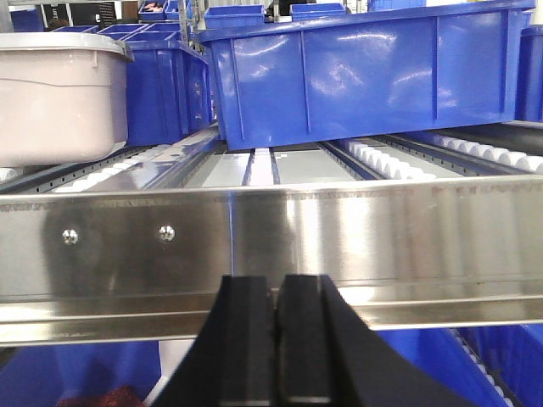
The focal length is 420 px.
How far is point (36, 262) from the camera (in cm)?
24.2
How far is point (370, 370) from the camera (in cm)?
7.1
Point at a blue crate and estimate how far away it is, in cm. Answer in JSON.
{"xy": [365, 71], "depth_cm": 59.7}
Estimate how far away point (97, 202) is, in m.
0.222
